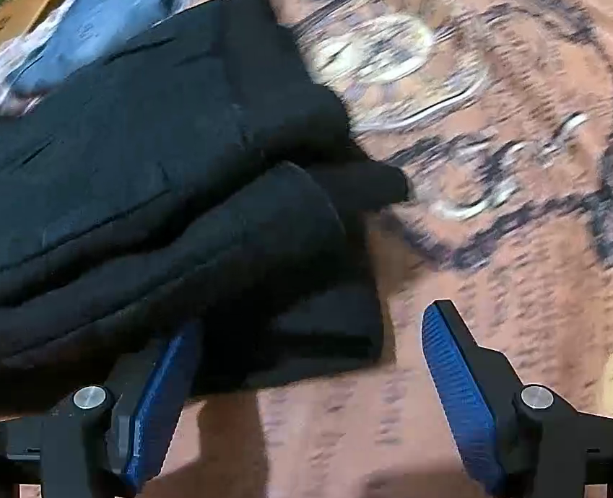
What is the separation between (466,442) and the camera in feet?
0.256

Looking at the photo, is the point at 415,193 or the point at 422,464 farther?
the point at 415,193

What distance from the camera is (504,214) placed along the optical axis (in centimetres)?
15.7

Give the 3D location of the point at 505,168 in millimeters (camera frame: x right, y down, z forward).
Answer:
(81, -31, 167)

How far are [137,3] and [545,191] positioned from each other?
416mm

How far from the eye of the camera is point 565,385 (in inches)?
4.94

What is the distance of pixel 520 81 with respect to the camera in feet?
0.611

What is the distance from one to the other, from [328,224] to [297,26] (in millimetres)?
210

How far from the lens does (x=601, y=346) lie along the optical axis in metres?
0.135

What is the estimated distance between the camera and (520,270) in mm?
144

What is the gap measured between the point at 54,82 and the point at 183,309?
0.437 meters

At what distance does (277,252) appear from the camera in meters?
0.108

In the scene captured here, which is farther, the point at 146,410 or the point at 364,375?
the point at 364,375

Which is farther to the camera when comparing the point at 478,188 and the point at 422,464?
the point at 478,188

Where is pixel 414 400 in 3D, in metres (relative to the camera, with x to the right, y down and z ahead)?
(0.032, 0.046, 0.127)

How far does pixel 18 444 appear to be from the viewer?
6.6cm

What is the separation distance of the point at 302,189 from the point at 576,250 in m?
0.111

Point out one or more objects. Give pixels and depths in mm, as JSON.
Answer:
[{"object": "printed bedspread", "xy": [612, 171], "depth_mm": 155}]
